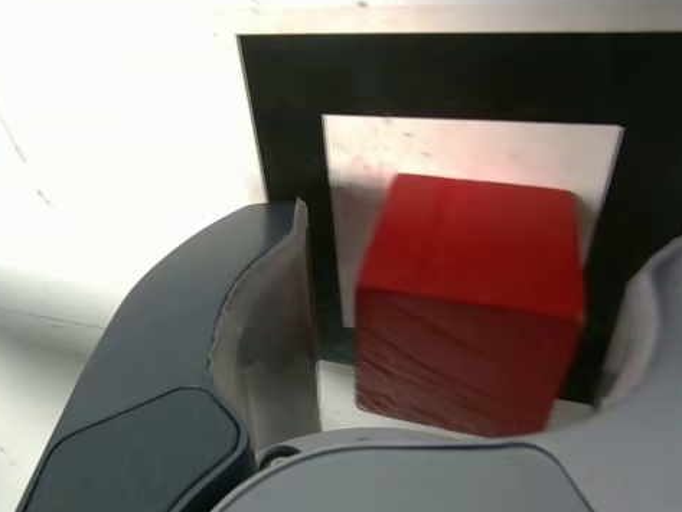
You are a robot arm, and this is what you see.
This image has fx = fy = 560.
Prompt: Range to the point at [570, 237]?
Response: 4.5 inches

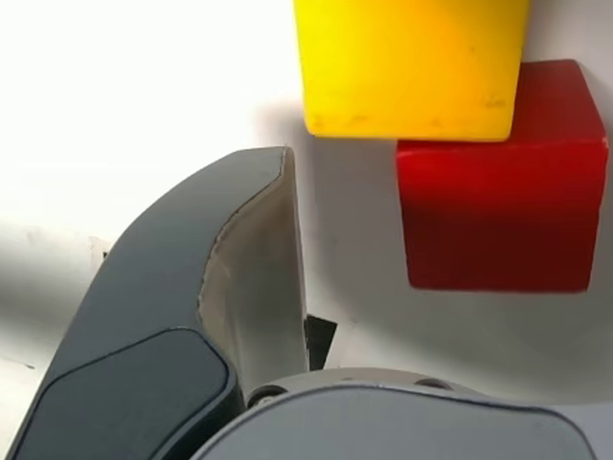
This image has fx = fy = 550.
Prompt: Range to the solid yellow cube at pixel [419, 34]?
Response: 3.9 inches

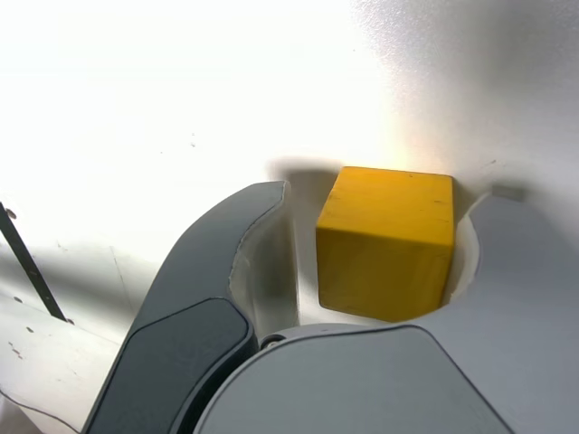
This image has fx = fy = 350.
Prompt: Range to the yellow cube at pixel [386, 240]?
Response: 4.0 inches

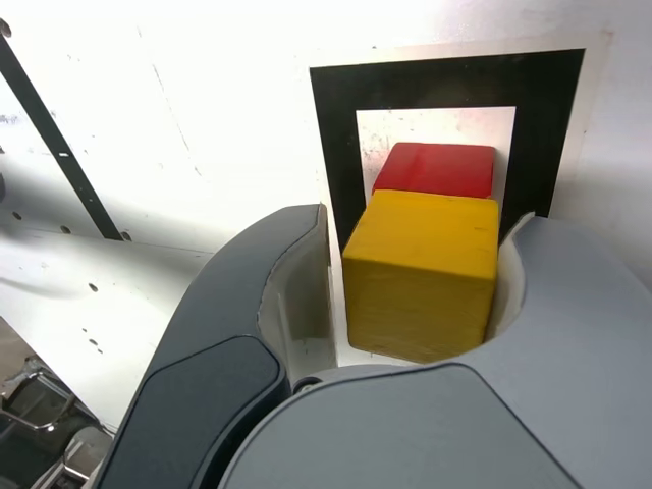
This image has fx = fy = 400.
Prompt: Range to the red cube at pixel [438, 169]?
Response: 5.7 inches

